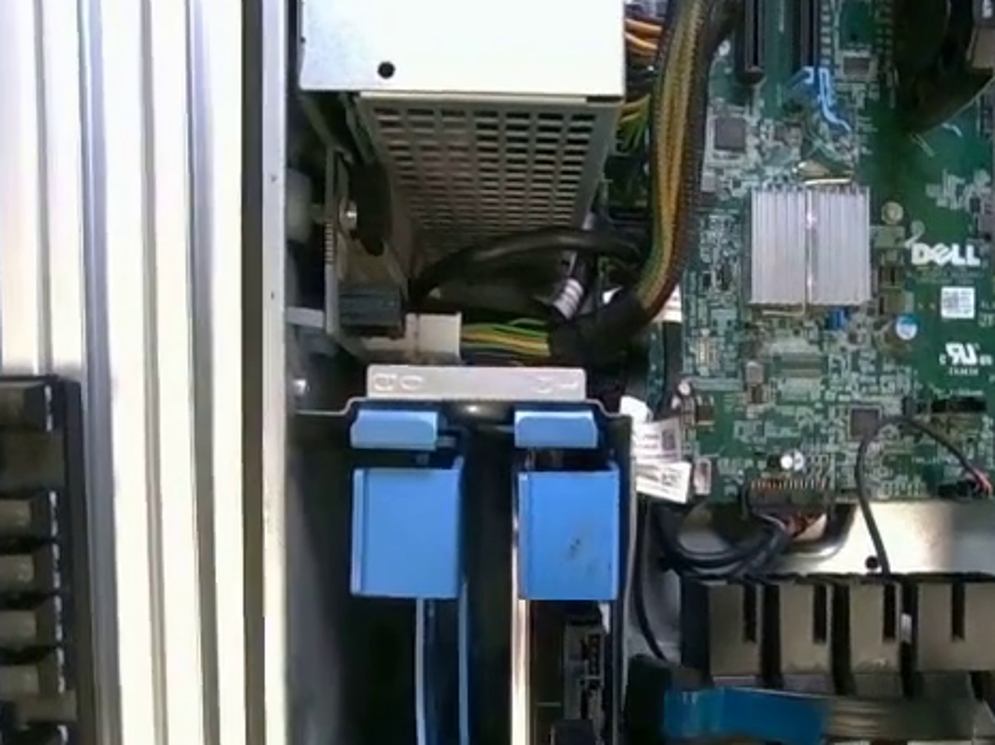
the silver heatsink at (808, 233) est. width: 1.7 inches.
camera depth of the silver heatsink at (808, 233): 12.0 inches.
